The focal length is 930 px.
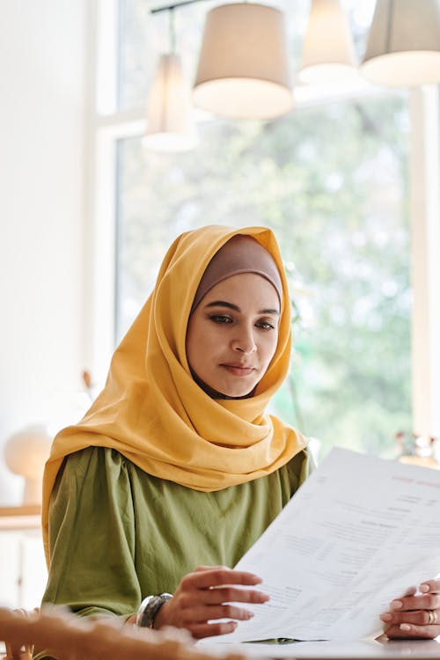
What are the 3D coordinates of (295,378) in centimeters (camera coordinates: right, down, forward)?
(27, 18, 336)

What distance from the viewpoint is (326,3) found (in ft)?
8.00

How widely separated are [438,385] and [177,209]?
132cm

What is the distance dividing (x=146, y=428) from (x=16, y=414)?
1.81 meters

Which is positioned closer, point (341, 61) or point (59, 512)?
point (59, 512)

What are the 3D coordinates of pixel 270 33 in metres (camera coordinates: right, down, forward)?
(0.12, -0.68, 2.14)

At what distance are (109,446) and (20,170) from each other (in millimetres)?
2097

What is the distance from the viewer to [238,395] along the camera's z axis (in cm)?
160

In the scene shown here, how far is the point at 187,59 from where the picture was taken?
367 centimetres

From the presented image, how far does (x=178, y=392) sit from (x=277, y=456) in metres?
0.24

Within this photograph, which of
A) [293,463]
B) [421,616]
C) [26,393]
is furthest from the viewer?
[26,393]

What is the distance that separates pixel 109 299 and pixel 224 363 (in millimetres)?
2257

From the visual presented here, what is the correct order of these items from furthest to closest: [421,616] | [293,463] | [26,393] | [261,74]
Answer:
[26,393] > [261,74] > [293,463] > [421,616]

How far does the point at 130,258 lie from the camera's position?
382 centimetres

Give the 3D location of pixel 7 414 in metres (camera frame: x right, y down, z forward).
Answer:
(-0.74, 0.30, 3.25)

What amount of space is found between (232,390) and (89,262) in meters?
2.22

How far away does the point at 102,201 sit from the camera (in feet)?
12.4

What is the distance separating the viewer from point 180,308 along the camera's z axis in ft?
5.31

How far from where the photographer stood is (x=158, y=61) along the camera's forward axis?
297cm

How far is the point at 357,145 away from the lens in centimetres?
333

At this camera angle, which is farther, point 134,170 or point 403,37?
point 134,170

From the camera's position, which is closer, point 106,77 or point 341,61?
point 341,61

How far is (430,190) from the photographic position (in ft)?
9.71
